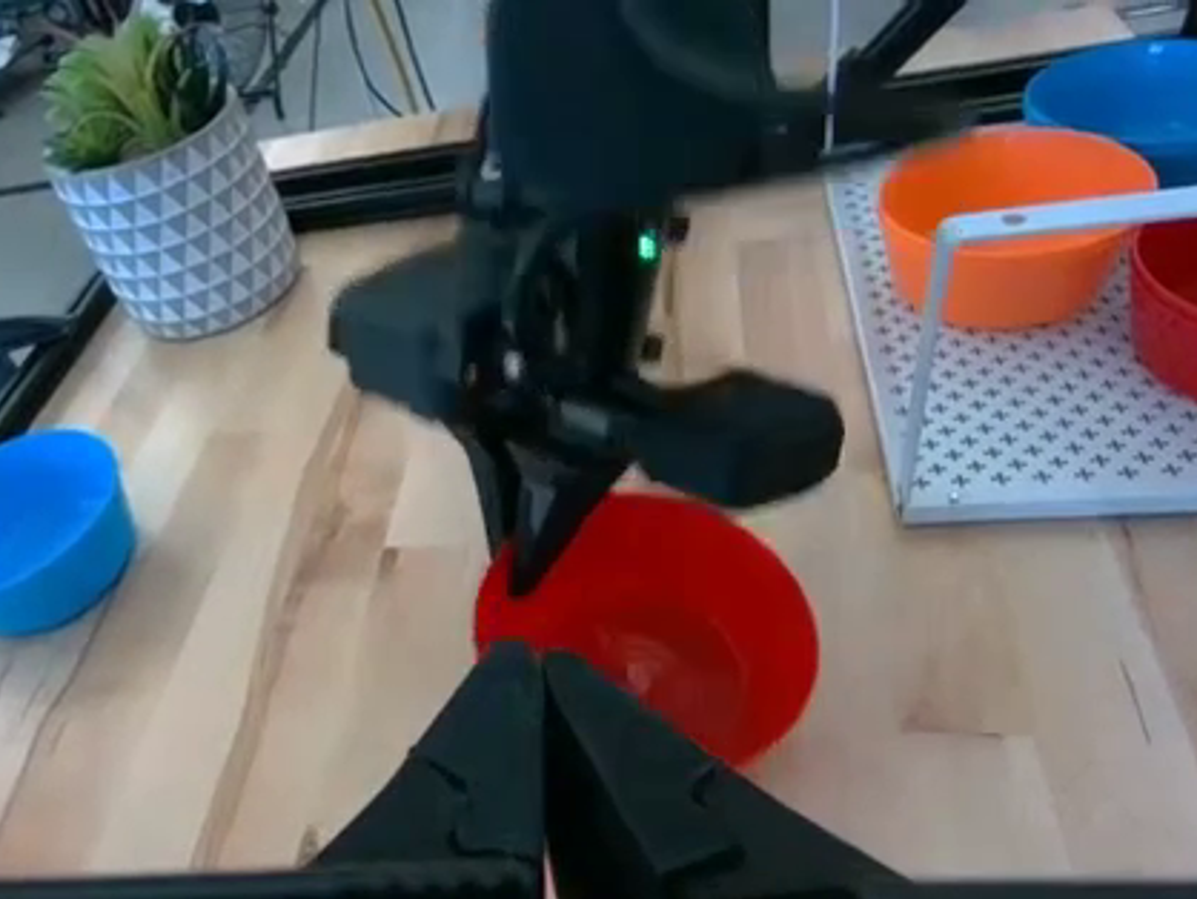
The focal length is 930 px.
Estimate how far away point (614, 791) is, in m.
0.072
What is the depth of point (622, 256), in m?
0.276
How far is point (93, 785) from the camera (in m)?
0.394
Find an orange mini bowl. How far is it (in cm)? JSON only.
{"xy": [1023, 284], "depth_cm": 42.9}
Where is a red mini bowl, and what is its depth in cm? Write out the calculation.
Position in the image: (668, 596)
Endpoints: (560, 563), (813, 678)
Size in pixels = sqrt((813 - 560)**2 + (678 - 563)**2) = 278 px
Actual size ~ 9.8 cm
Distance from the camera = focal length * actual size / size in pixels = 930 * 9.8 / 278 = 32.8 cm
